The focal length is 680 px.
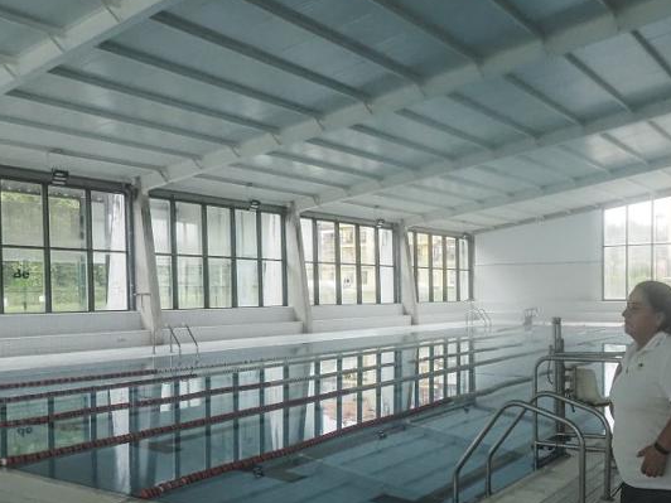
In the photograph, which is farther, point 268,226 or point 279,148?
point 268,226

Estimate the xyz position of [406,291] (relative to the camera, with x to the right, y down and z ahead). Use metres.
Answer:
(2.95, 1.65, 27.41)

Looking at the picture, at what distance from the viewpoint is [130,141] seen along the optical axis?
16.5 metres

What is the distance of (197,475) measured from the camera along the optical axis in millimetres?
6101

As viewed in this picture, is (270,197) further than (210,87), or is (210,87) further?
(270,197)

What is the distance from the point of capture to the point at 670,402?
1.94 metres

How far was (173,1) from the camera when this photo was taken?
9.41 m

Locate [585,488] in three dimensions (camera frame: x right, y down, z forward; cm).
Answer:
(147, 141, 374)

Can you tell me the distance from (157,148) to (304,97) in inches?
183

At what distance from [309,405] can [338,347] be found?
8.31 meters

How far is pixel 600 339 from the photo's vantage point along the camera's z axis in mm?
17527

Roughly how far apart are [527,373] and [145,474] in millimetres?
7672

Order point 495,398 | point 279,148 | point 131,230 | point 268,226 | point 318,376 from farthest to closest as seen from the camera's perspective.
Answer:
point 268,226
point 131,230
point 279,148
point 318,376
point 495,398

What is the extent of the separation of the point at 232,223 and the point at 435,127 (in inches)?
337

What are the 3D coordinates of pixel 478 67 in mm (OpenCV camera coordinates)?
(2553, -3204, 12030)

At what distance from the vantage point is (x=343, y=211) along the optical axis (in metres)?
25.4

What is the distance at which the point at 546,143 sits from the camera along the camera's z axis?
16600mm

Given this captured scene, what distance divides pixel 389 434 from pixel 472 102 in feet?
29.0

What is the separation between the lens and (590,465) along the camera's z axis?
4.95m

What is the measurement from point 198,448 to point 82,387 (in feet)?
17.5

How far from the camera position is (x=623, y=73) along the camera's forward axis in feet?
42.7

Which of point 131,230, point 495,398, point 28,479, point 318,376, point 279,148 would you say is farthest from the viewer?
point 131,230

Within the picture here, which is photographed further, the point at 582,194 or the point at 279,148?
the point at 582,194
